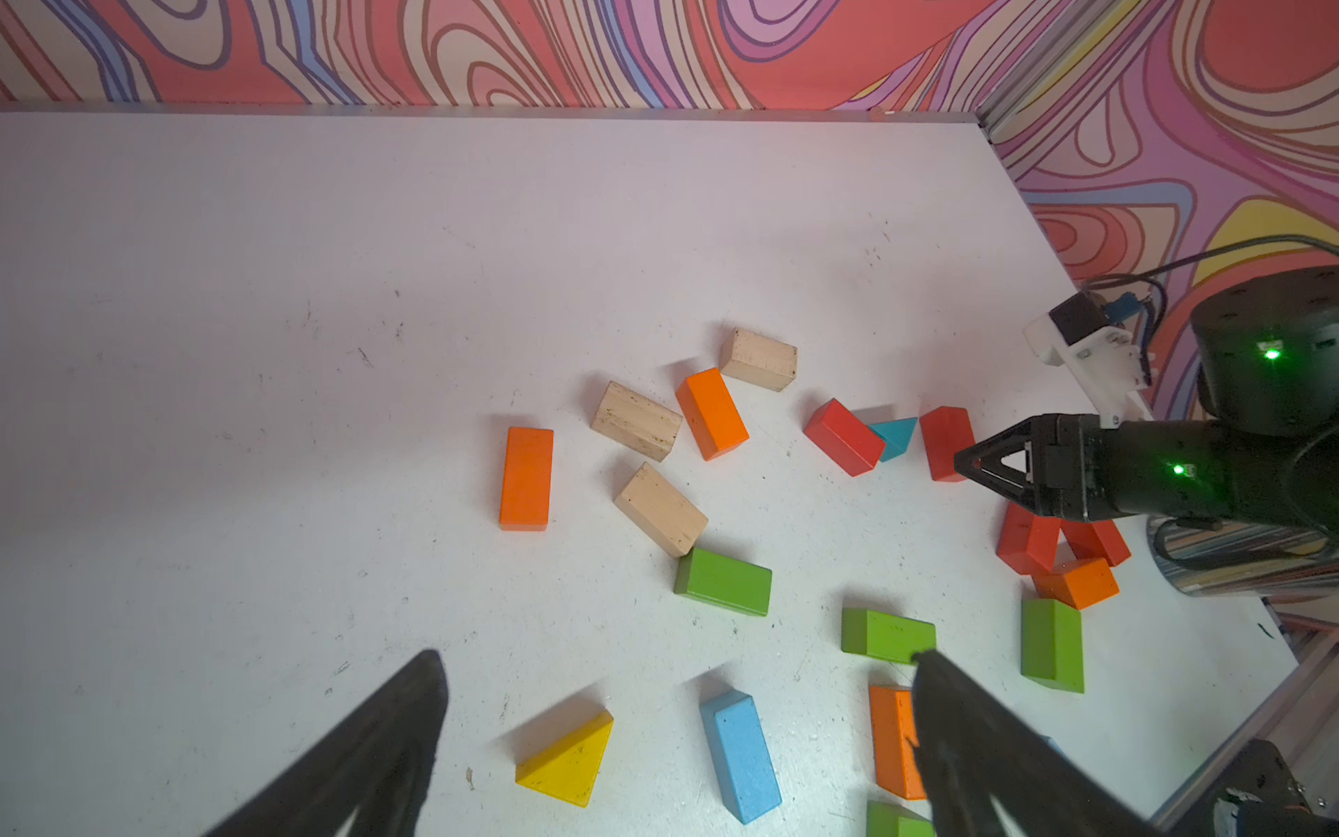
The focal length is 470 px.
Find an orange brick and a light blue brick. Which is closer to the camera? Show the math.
Orange brick: pixel (890, 702), depth ~ 33.0 cm
Light blue brick: pixel (750, 794), depth ~ 27.9 cm
Compare the depths: 27.9 < 33.0
Closer to the camera: light blue brick
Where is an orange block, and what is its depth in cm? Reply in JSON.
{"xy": [527, 472], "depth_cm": 30.2}
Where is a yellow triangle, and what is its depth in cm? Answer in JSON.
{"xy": [560, 771], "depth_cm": 25.7}
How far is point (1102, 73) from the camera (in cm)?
59.7
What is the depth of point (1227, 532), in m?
0.433
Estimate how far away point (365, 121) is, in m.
0.390
